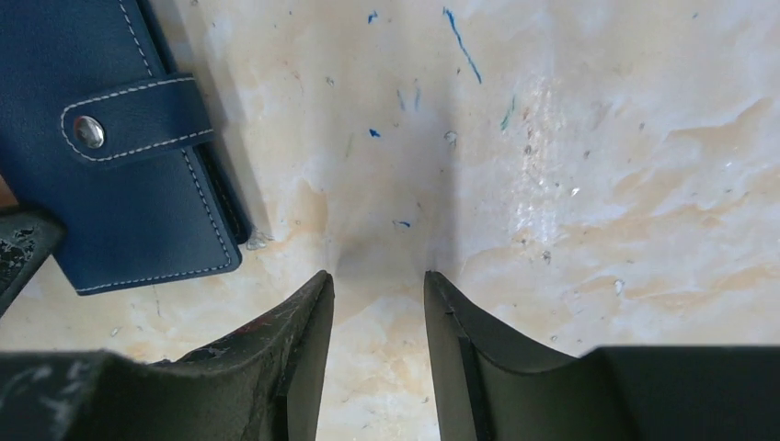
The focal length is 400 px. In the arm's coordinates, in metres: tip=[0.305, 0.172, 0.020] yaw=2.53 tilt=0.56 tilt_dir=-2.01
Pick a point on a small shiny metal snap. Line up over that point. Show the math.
Small shiny metal snap: pixel (87, 129)
Where the gripper would land: (381, 271)
Offset right in the picture ≈ -0.090 m
Offset up in the picture ≈ 0.054 m
Picture right, in the arm's axes = (cos(yaw), sin(yaw)) = (cos(2.53), sin(2.53)) = (-0.819, 0.574)
Picture up, in the arm's axes = (-sin(yaw), cos(yaw)) = (-0.574, -0.819)
Move = offset right × picture right + offset up × picture up = -0.090 × (-0.819, 0.574) + 0.054 × (-0.574, -0.819) = (0.043, -0.096) m
Goal = tip + move = (0.305, 0.172) + (0.043, -0.096) = (0.348, 0.076) m
Distance to move = √(0.043² + (-0.096)²) = 0.105 m
Already lined up (within 0.02 m)? 0.105 ≥ 0.02, so no
